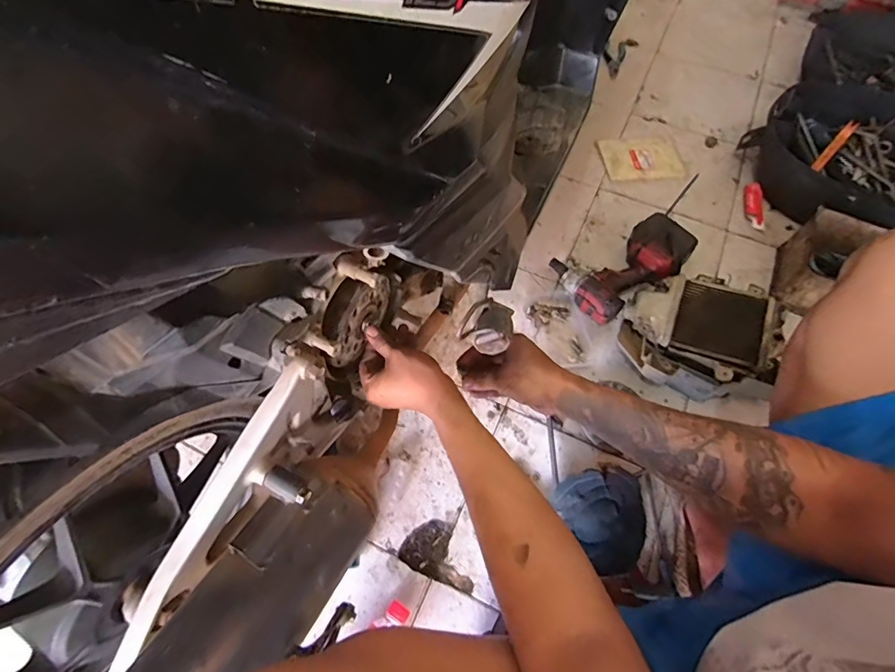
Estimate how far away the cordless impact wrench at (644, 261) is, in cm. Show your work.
Edge pixels: (574, 304), (683, 226)
True size across the line of sight ≈ 26.9 cm
Size in pixels = √((683 − 574)² + (304 − 226)²) = 134 px
Focal length ≈ 450 px
Depth = focal length × true size / size in pixels = 450 × 26.9 / 134 = 90.3 cm
